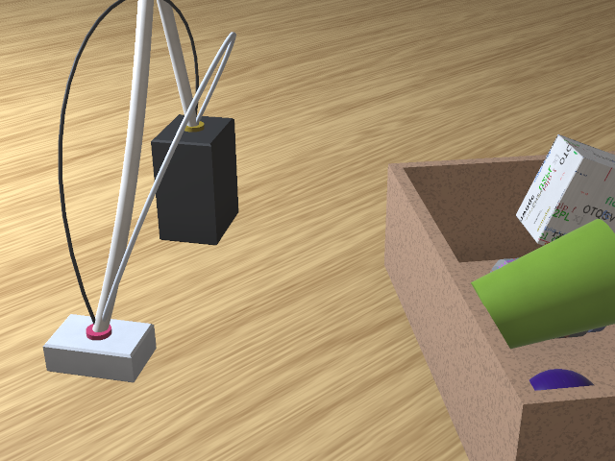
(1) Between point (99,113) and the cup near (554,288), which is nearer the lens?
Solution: cup near (554,288)
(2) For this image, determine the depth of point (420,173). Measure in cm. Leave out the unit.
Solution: 90
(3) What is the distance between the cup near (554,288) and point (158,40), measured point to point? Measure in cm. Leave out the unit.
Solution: 134
